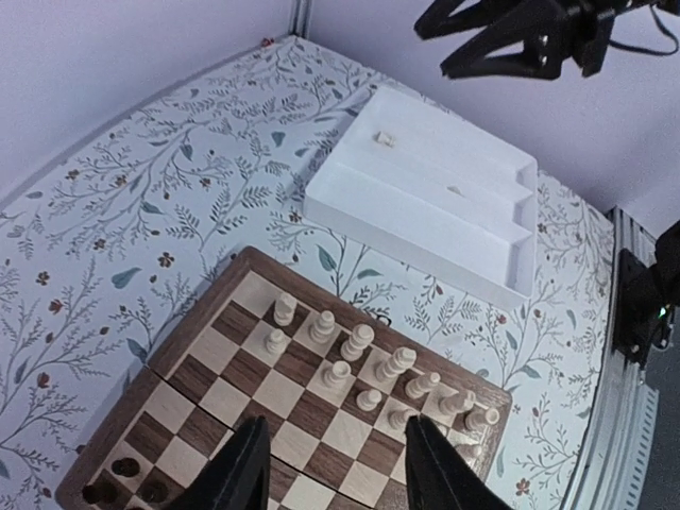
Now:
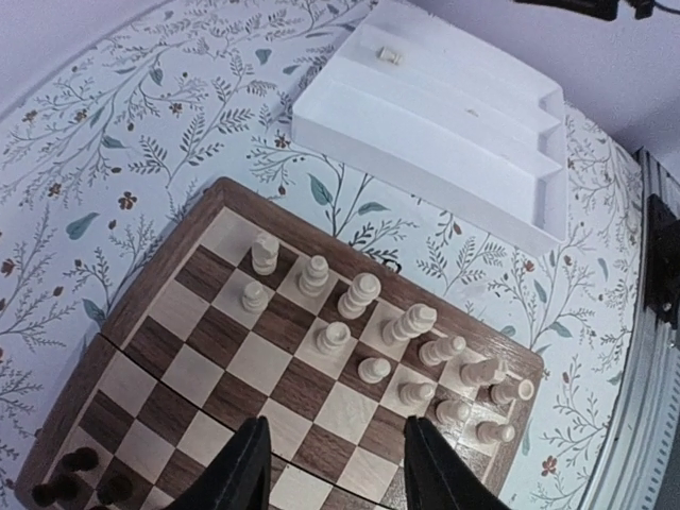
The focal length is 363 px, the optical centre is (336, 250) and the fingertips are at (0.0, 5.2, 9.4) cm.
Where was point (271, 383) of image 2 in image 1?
[288, 409]
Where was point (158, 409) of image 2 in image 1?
[195, 427]
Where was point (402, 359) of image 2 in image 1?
[391, 393]
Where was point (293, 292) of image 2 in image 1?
[306, 339]
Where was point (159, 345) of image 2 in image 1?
[198, 377]
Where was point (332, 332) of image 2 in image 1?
[337, 368]
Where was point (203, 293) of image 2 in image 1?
[234, 338]
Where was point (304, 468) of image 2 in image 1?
[312, 476]
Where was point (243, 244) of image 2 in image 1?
[266, 301]
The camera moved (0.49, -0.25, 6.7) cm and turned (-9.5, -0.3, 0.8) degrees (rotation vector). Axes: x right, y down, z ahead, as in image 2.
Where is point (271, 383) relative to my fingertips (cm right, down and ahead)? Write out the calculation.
Same point in image 1: (288, 409)
Lens distortion: too large to triangulate
Estimated depth ≈ 20.5 cm
Right of the camera ≈ -3.9 cm
Down from the camera ≈ 8.0 cm
From the fingertips = (right, down, depth) - fingertips = (-3.9, 8.0, 20.5) - (0.0, 5.2, 9.4) = (-3.9, 2.8, 11.1) cm
Between the fingers? no
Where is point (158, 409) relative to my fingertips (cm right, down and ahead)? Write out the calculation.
Same point in image 1: (195, 427)
Lens distortion: too large to triangulate
Estimated depth ≈ 18.5 cm
Right of the camera ≈ -10.7 cm
Down from the camera ≈ 9.5 cm
From the fingertips = (right, down, depth) - fingertips = (-10.7, 9.5, 18.5) - (0.0, 5.2, 9.4) = (-10.7, 4.3, 9.1) cm
Between the fingers? no
